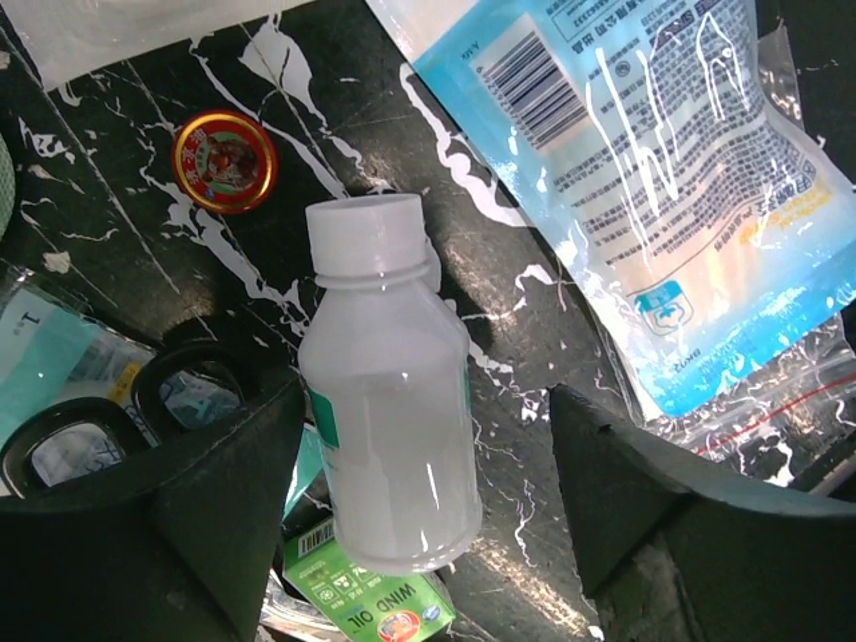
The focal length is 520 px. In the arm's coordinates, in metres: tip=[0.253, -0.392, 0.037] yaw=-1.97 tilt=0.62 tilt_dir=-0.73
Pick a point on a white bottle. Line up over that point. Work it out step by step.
White bottle: pixel (384, 348)
Going straight down, the gripper lands at: (423, 393)
Offset right in the picture: about -0.014 m
Offset up in the picture: about 0.020 m
Picture right, in the arm's axes = (cos(yaw), sin(yaw)) = (cos(-1.97), sin(-1.97)) = (-0.389, -0.921)
Picture up, in the arm's axes = (-sin(yaw), cos(yaw)) = (0.921, -0.389)
Move = offset right * picture right + offset up * picture up = -0.014 * (-0.389, -0.921) + 0.020 * (0.921, -0.389) = (0.024, 0.005) m
Goal = tip + move = (0.253, -0.392) + (0.024, 0.005) = (0.277, -0.387) m
Distance to move = sqrt(0.024^2 + 0.005^2) = 0.025 m
Lined up to begin with (within 0.02 m)? 0.025 >= 0.02, so no
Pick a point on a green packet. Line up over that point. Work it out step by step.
Green packet: pixel (372, 607)
Going straight down, the gripper lands at: (423, 393)
Offset right in the picture: about -0.015 m
Offset up in the picture: about -0.083 m
Picture right, in the arm's axes = (cos(yaw), sin(yaw)) = (cos(-1.97), sin(-1.97)) = (-0.389, -0.921)
Picture up, in the arm's axes = (-sin(yaw), cos(yaw)) = (0.921, -0.389)
Move = offset right * picture right + offset up * picture up = -0.015 * (-0.389, -0.921) + (-0.083) * (0.921, -0.389) = (-0.071, 0.046) m
Goal = tip + move = (0.253, -0.392) + (-0.071, 0.046) = (0.182, -0.346) m
Distance to move = sqrt((-0.071)^2 + 0.046^2) = 0.085 m
Lined up to begin with (within 0.02 m)? 0.085 >= 0.02, so no
